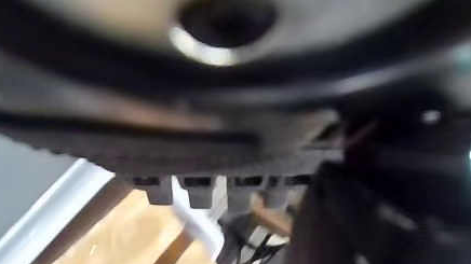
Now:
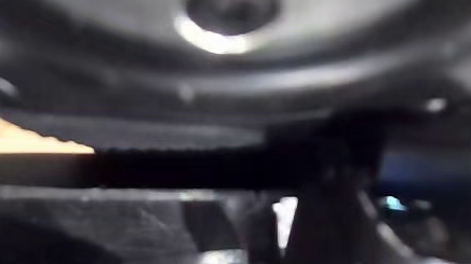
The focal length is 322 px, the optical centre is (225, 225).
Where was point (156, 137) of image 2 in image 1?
moved
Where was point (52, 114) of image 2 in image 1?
on the gripper
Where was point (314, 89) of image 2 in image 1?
moved
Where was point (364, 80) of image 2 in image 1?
moved
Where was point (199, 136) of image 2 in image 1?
moved
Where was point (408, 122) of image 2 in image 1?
on the gripper
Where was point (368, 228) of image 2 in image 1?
on the gripper
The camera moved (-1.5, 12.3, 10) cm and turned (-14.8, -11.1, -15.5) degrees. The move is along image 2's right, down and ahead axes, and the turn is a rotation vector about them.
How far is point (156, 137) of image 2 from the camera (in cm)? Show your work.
Match in image 1: it moved, so can't triangulate
Depth by eye: about 5.5 cm
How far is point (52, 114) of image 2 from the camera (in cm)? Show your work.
Match in image 1: it moves with the camera, so can't triangulate
Depth by eye: about 5.1 cm
